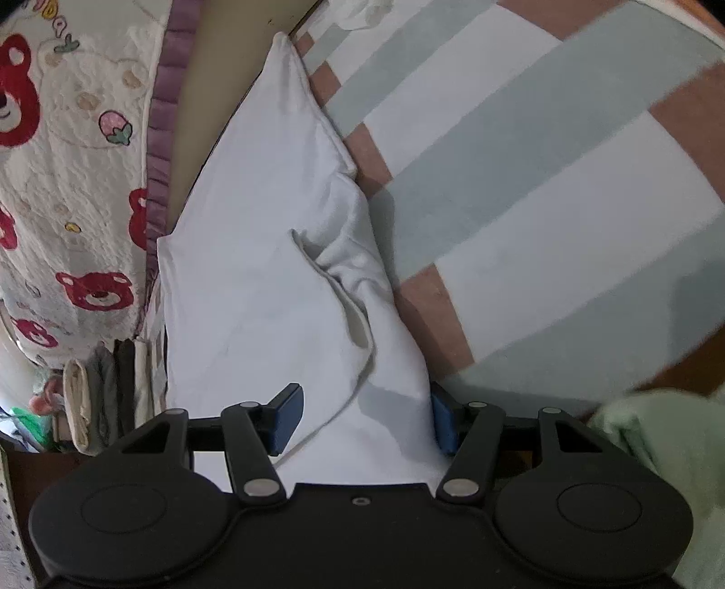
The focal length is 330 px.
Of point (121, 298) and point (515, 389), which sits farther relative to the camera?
point (121, 298)

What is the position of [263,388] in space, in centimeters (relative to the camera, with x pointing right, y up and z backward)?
(-7.8, -5.9, -26.3)

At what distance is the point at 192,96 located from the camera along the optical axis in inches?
15.75

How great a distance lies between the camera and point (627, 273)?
10.1 centimetres

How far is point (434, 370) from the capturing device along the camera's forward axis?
0.536 ft

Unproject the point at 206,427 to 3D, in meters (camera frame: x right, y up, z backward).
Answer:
(-0.046, -0.033, -0.090)

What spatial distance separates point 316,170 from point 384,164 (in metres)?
0.073

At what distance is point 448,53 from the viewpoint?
16.8cm

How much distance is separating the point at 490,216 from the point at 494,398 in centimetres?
8.5

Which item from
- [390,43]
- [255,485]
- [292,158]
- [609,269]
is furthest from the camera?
[292,158]

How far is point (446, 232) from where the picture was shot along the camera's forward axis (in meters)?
0.166

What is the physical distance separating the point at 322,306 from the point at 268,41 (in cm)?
44.3

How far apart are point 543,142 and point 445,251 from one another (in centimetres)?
7.6

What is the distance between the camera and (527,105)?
132 millimetres

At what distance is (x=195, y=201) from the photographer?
52.9cm

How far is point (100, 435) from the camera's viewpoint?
587 mm

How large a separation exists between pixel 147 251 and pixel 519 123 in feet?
2.637

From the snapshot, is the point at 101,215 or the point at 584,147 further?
the point at 101,215

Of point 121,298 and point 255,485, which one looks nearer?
point 255,485

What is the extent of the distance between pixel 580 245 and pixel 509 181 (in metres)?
0.048

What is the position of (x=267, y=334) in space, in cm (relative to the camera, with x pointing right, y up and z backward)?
(-7.5, -1.5, -26.6)

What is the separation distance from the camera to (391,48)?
207mm

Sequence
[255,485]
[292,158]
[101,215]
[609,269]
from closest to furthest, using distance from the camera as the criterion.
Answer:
1. [255,485]
2. [609,269]
3. [292,158]
4. [101,215]
